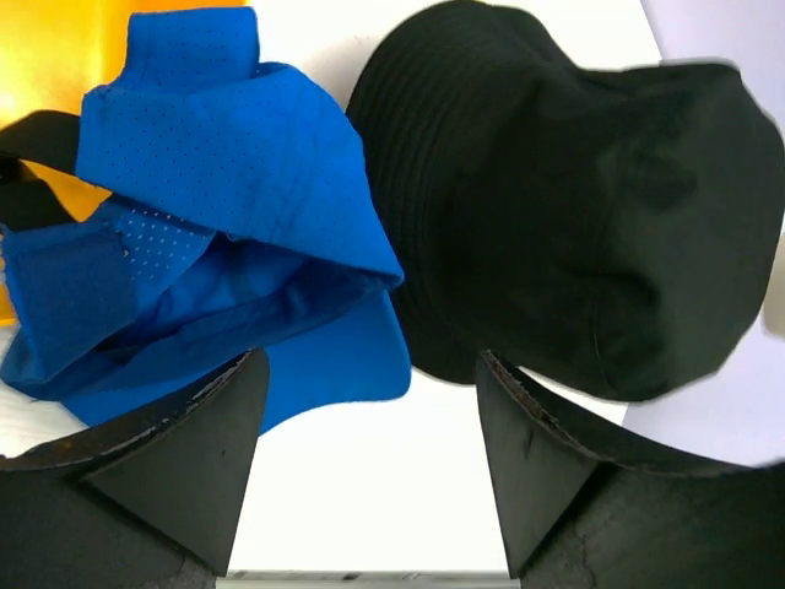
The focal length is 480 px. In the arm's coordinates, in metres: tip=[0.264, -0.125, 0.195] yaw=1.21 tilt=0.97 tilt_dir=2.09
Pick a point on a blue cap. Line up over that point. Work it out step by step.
Blue cap: pixel (209, 220)
Going straight down, the gripper lands at: (172, 282)
Gap right in the image: about -0.027 m, ignoring height (the point only appears right of the landing spot because of the viewpoint)
Gap up in the image: about 0.040 m
Image right, in the arm's axes = (cos(yaw), sin(yaw)) = (cos(1.21), sin(1.21)) = (0.353, 0.936)
Image up, in the arm's axes = (-sin(yaw), cos(yaw)) = (-0.936, 0.353)
Move = gap right * image right + gap up * image up = -0.027 * (0.353, 0.936) + 0.040 * (-0.936, 0.353) = (-0.047, -0.011) m
New position = tip + move = (0.264, -0.125) + (-0.047, -0.011) = (0.217, -0.136) m
Distance to move = sqrt((-0.047)^2 + (-0.011)^2) = 0.048 m
Lined up before moving (within 0.02 m)? 0.048 >= 0.02, so no
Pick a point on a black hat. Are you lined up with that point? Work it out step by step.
Black hat: pixel (575, 209)
Going straight down, the gripper lands at: (172, 282)
Gap right in the image: about 0.088 m
Gap up in the image: about 0.045 m
Image right, in the arm's axes = (cos(yaw), sin(yaw)) = (cos(1.21), sin(1.21)) = (0.353, 0.936)
Image up, in the arm's axes = (-sin(yaw), cos(yaw)) = (-0.936, 0.353)
Move = gap right * image right + gap up * image up = 0.088 * (0.353, 0.936) + 0.045 * (-0.936, 0.353) = (-0.011, 0.098) m
New position = tip + move = (0.264, -0.125) + (-0.011, 0.098) = (0.253, -0.027) m
Distance to move = sqrt((-0.011)^2 + 0.098^2) = 0.099 m
Lined up (within 0.02 m)? 0.099 >= 0.02, so no
